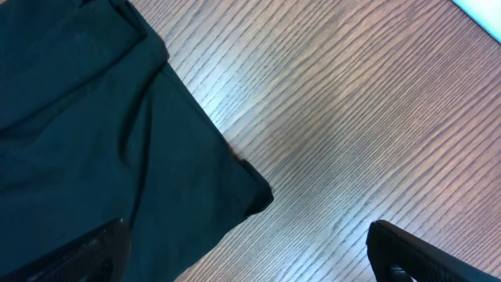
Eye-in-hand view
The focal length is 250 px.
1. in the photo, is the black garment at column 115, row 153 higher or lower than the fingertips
higher
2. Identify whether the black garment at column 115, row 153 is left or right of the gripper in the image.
left
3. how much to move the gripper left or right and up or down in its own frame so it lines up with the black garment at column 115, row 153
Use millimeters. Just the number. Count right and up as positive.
-153, -63
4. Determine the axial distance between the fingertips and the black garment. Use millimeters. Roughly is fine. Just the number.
183
